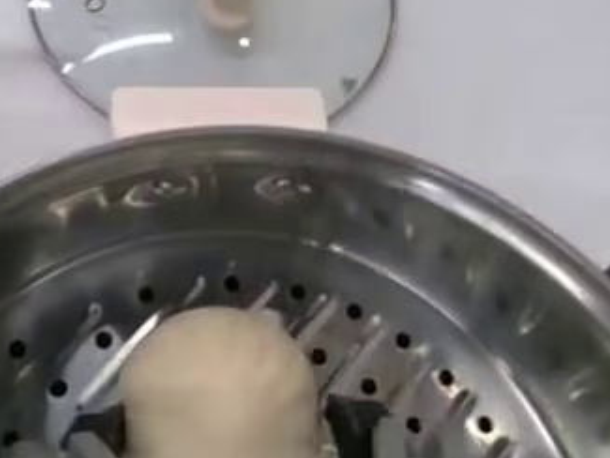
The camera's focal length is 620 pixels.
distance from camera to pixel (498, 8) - 53.3 cm
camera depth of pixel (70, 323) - 22.7 cm
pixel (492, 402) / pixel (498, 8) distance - 37.9 cm
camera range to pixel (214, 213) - 23.4 cm
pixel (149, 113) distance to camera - 21.5 cm
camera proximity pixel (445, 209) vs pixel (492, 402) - Pixel (445, 209)
